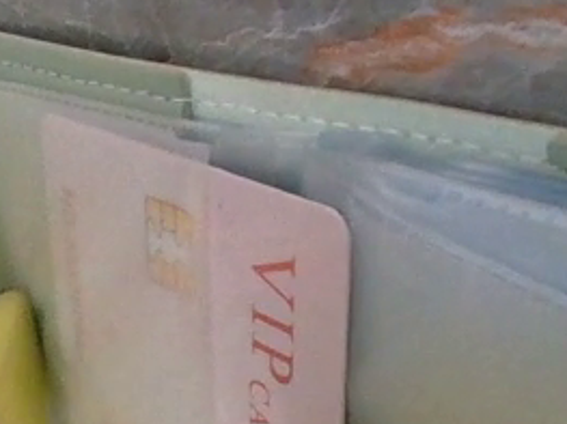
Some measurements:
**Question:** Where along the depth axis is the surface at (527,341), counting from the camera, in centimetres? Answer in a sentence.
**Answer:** From where the picture was taken, the surface at (527,341) is about 8.1 cm away.

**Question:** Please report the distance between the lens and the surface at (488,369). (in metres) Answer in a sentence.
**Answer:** The surface at (488,369) lies at roughly 0.085 m from the camera.

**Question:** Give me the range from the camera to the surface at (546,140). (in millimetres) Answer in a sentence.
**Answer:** From the lens, the surface at (546,140) is about 76 mm away.

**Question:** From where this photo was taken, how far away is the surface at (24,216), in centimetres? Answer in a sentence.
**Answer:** Looking through the camera, the surface at (24,216) is about 13.2 cm away.

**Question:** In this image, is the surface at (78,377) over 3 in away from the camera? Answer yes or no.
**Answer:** Yes.

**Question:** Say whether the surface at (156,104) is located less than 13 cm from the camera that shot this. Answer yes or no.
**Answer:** Yes.

